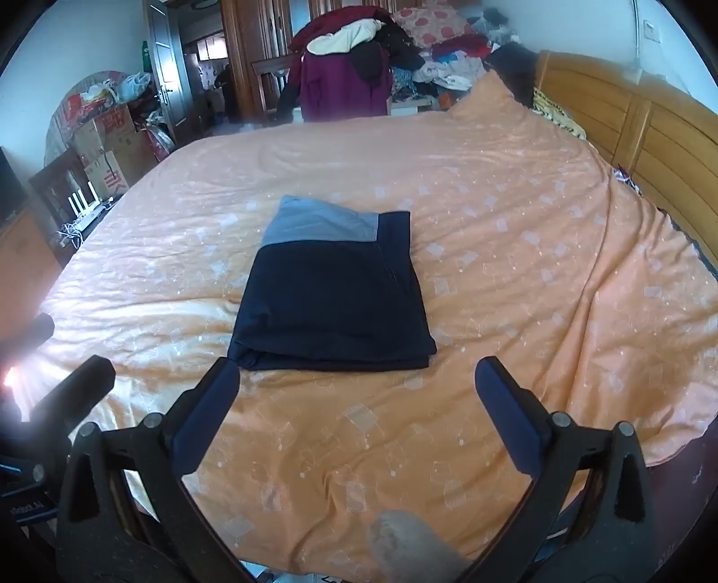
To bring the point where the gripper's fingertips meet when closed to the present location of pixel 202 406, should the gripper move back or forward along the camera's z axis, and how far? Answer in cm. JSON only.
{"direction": "back", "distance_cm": 5.6}

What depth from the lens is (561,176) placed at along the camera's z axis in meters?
0.544

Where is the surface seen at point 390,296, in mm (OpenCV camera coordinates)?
(45, 4, 380)

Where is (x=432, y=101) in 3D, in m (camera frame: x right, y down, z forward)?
(0.438, -1.109, 1.309)

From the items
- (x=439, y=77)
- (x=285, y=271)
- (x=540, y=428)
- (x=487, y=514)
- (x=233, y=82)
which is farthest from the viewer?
(x=233, y=82)

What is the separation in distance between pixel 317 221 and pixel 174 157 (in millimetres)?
1102

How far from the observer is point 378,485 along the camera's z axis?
0.773ft

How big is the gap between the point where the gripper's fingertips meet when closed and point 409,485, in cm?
19.5

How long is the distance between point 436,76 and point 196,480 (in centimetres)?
187.6

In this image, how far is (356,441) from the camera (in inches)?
10.65

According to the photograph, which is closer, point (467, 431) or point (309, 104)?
point (467, 431)

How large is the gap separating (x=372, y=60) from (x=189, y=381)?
5.628 ft

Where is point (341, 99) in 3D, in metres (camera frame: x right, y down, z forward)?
(-0.091, -1.125, 1.350)

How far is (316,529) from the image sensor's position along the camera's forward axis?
0.205 meters

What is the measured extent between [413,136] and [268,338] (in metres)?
0.915

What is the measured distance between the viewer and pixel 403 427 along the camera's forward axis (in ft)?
0.908

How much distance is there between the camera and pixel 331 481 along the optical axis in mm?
242

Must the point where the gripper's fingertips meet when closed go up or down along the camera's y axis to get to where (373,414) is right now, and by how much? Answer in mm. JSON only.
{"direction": "down", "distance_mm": 97}

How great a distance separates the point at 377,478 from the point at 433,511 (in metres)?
0.070

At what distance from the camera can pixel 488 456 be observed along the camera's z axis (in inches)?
9.50

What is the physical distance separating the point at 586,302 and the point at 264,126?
2331 millimetres

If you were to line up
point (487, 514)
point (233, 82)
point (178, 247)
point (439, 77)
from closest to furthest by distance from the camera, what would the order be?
point (487, 514), point (178, 247), point (439, 77), point (233, 82)

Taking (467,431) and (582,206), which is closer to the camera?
(467,431)

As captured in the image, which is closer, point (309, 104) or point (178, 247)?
point (178, 247)

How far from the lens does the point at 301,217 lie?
0.526m

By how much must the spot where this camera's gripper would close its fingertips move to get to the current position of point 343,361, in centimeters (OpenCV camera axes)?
(-1.7, 4.5, 20.0)

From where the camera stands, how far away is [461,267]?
0.443 metres
